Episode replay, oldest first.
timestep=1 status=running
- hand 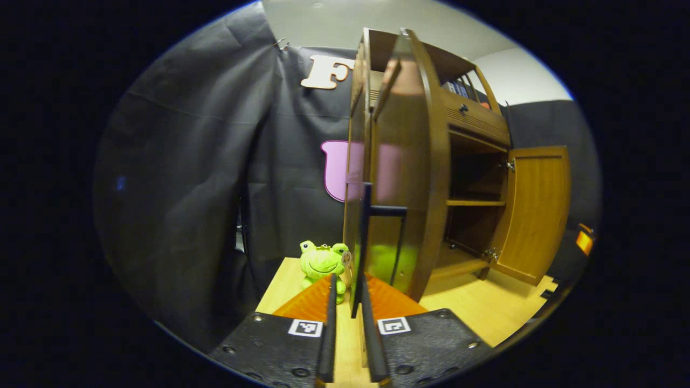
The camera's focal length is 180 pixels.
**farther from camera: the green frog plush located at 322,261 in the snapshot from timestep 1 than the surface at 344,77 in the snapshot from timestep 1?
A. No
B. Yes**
A.

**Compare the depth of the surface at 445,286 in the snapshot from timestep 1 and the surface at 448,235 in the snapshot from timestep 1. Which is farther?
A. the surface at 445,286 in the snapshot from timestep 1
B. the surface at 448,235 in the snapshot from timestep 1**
B.

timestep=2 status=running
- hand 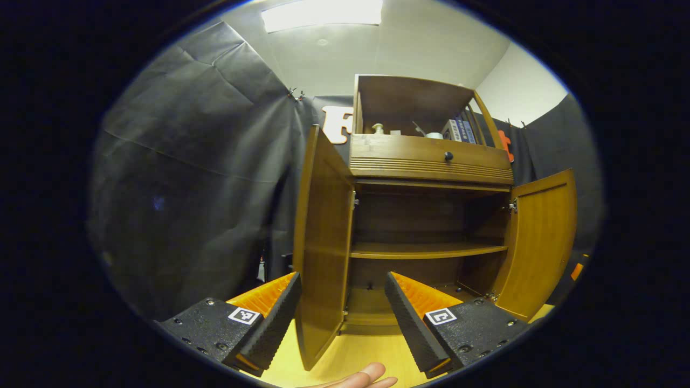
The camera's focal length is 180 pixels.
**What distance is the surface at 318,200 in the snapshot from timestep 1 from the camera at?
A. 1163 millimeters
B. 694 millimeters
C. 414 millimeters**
B.

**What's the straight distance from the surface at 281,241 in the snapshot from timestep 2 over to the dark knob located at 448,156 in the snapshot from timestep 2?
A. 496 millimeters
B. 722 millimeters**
B.

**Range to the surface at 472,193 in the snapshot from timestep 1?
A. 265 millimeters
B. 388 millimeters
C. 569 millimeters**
C.

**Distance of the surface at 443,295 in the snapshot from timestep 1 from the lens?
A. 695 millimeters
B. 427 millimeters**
B.

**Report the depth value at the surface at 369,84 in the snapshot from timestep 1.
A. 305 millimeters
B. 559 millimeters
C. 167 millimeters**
A.

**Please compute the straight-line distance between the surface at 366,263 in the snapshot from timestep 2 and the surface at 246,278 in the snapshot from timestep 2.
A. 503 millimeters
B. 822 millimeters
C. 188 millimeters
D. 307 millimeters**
A.

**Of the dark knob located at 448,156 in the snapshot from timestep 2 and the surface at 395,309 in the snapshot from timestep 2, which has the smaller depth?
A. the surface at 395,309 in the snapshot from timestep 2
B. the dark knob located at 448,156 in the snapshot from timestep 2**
A.

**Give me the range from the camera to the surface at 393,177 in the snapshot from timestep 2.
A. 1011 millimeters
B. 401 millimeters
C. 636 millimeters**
B.

